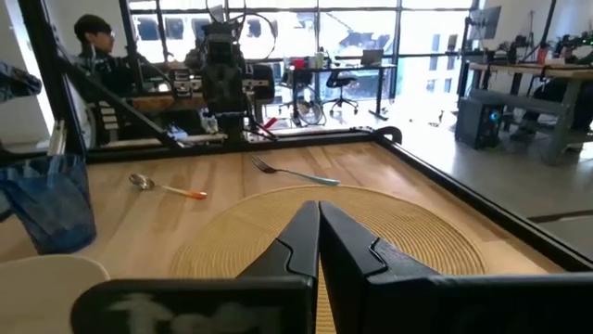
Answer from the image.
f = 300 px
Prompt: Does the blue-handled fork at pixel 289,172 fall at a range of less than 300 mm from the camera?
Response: No.

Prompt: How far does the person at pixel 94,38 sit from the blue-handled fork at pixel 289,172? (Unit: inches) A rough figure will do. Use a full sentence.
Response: Measured point to point, the blue-handled fork at pixel 289,172 and the person at pixel 94,38 are 75 in apart.

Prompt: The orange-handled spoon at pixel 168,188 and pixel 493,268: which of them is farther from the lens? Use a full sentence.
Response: For the orange-handled spoon at pixel 168,188 versus pixel 493,268, the deeper object is the orange-handled spoon at pixel 168,188.

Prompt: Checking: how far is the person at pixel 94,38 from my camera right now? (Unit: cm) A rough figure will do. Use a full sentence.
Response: The person at pixel 94,38 appears at a camera distance of 184 cm.

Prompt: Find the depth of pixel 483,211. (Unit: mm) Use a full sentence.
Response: In this image, the depth of pixel 483,211 is roughly 445 mm.

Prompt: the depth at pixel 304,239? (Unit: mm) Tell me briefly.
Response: Pixel 304,239 has a depth from the camera of 75 mm.

